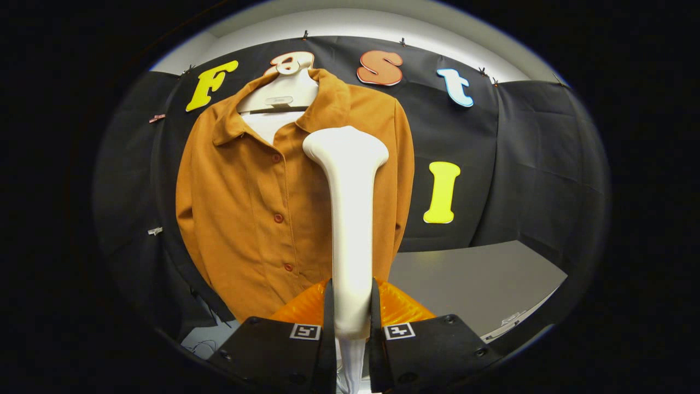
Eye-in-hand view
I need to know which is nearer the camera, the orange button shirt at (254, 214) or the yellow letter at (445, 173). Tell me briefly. The orange button shirt is nearer.
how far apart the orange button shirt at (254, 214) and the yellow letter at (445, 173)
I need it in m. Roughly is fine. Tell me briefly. 0.73m or so.
